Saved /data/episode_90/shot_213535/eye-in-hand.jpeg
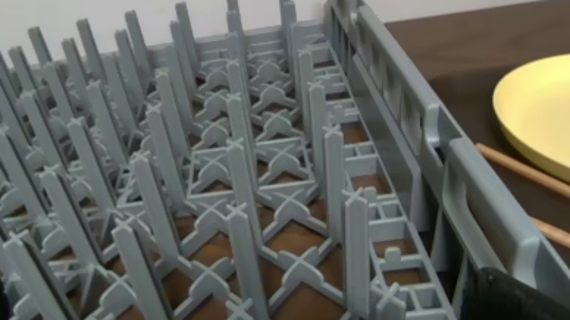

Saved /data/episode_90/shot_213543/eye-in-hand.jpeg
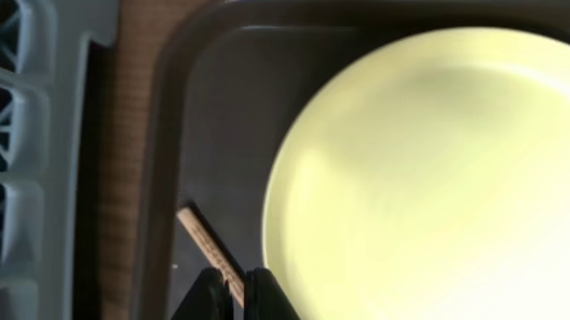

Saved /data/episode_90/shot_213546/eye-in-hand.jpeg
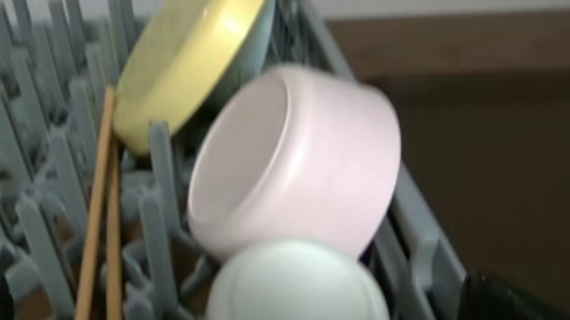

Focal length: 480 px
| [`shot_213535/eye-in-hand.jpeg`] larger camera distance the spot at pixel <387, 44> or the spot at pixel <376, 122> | spot at pixel <376, 122> |
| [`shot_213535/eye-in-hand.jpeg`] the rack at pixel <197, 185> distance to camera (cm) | 36.3 |
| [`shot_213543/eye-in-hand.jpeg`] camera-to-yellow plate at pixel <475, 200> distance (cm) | 22.0 |
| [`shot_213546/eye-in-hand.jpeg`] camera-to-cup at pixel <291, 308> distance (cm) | 15.3 |
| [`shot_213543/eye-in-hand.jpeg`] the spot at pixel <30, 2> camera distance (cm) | 18.0 |
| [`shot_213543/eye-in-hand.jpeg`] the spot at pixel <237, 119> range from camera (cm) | 24.7 |
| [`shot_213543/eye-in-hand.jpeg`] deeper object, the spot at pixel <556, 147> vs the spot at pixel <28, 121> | spot at pixel <556, 147> |
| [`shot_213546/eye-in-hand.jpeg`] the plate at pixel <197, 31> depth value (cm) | 25.2 |
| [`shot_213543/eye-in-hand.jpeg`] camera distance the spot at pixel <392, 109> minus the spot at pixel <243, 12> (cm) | -3.4 |
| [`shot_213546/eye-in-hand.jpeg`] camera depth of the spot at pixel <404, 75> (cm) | 46.1 |
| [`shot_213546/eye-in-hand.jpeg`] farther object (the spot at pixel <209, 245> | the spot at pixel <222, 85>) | spot at pixel <222, 85> |
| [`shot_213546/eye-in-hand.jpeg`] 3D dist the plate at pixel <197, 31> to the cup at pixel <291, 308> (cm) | 16.0 |
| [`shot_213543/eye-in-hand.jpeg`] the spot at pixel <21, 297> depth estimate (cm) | 18.3 |
